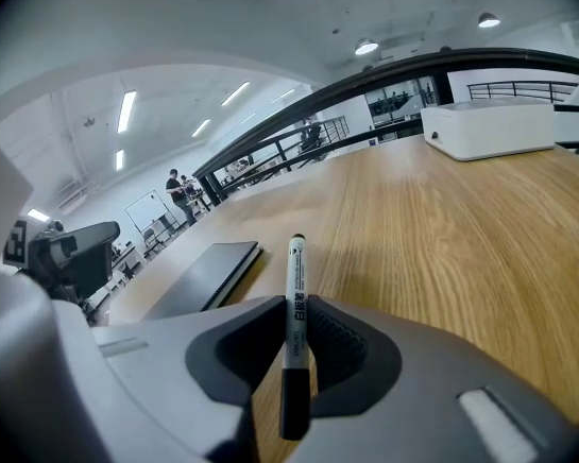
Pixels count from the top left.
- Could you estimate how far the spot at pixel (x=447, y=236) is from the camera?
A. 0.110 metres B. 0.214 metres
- A
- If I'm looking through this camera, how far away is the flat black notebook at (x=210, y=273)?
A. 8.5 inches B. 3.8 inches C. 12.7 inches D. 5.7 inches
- A
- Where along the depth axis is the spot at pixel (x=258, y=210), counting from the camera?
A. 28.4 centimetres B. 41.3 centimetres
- B
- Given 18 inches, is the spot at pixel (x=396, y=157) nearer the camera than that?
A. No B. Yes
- B
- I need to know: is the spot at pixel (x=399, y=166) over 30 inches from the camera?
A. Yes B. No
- B
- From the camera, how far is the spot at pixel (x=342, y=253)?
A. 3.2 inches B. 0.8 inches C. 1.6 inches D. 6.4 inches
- D
